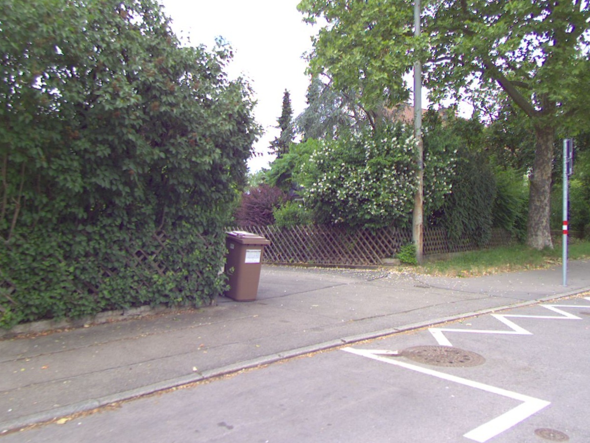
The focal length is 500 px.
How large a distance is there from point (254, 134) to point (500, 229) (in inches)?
558

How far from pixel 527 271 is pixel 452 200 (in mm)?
3216

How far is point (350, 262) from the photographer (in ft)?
43.7

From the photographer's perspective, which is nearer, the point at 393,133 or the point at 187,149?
the point at 187,149

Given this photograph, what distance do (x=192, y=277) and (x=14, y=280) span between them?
8.24 ft

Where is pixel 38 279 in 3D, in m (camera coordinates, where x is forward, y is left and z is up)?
(5.87, 3.14, -0.69)

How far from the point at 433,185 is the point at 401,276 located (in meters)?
2.73

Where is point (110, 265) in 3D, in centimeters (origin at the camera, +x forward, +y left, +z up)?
(618, 233, -54)

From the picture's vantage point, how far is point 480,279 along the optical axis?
1116cm

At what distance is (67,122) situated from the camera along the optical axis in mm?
5876

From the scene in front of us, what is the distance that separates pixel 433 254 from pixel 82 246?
10400mm

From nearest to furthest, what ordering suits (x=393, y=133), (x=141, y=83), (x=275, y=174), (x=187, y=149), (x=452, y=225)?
(x=141, y=83) → (x=187, y=149) → (x=393, y=133) → (x=452, y=225) → (x=275, y=174)

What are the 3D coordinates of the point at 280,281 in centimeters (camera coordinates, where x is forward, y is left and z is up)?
(1022, 31, -116)

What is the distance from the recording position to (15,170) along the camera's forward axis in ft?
17.8

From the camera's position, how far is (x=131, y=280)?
637 cm

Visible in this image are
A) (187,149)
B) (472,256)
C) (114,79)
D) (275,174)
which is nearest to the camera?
(114,79)

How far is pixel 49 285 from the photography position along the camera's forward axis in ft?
18.6

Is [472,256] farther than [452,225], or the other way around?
[452,225]

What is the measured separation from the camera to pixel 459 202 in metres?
15.1

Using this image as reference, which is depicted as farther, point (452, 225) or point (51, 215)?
point (452, 225)

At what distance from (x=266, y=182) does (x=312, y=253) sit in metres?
3.58

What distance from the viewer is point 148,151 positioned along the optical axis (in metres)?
6.07

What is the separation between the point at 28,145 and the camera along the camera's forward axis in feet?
16.1
